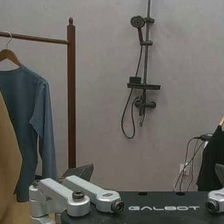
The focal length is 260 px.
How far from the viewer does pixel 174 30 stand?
2.08m

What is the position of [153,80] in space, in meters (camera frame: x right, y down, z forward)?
(0.359, -0.272, 2.214)

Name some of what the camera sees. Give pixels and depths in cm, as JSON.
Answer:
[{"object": "garment", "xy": [24, 119], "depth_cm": 133.3}]

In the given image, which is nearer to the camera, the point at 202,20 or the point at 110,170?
the point at 202,20

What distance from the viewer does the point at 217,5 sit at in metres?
1.91

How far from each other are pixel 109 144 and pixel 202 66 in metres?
1.11

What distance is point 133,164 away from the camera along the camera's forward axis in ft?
7.90

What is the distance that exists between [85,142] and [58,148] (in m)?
0.31

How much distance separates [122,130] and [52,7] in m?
1.34

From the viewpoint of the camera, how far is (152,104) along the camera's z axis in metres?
2.21

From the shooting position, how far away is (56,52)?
2.58 metres

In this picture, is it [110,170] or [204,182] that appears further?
[110,170]

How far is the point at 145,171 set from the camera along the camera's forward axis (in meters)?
2.37

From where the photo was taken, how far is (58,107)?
2.66 m

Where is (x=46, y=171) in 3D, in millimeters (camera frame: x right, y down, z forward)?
(-320, 298, 1341)

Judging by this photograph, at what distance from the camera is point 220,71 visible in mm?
1973

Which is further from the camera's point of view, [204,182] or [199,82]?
[199,82]

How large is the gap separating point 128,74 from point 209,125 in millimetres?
830
